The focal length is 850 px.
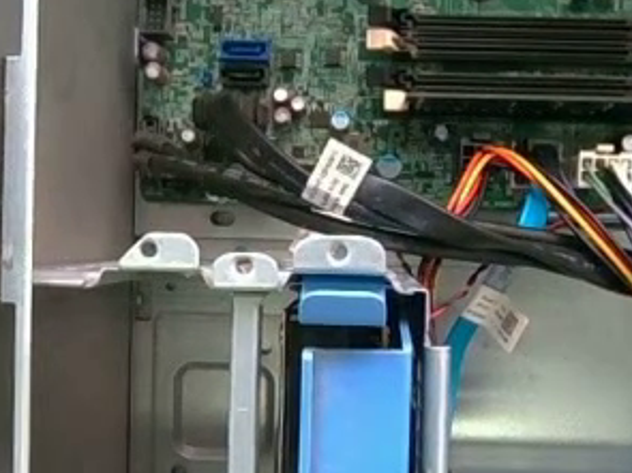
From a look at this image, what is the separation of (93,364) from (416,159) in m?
0.128

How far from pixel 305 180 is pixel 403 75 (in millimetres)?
74

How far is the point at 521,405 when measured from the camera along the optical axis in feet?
1.030

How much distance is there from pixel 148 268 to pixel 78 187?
0.086 metres

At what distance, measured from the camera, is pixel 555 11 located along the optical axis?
296mm

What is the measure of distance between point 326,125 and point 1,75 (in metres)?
0.157

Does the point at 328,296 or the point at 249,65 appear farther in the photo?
the point at 249,65

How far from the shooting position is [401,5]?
299 millimetres

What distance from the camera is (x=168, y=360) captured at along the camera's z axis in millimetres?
316

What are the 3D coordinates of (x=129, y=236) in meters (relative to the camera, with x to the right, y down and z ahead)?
(-0.065, 0.000, 0.301)

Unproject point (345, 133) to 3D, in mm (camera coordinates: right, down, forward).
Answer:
(11, -36, 298)

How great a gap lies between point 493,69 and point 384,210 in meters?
0.086

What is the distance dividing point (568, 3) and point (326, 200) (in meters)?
0.127

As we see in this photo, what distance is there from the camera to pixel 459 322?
0.267 metres

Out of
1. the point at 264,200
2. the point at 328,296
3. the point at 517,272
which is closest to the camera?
the point at 328,296

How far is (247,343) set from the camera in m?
0.164

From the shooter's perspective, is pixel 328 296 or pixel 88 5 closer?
pixel 328 296

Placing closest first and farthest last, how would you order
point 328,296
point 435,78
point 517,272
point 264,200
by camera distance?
point 328,296 → point 264,200 → point 435,78 → point 517,272

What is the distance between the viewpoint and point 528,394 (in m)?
0.314

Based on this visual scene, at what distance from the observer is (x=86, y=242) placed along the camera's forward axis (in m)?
0.249

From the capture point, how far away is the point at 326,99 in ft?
0.982

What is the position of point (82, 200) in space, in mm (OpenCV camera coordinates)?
(-66, -10, 242)

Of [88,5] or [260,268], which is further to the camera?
[88,5]
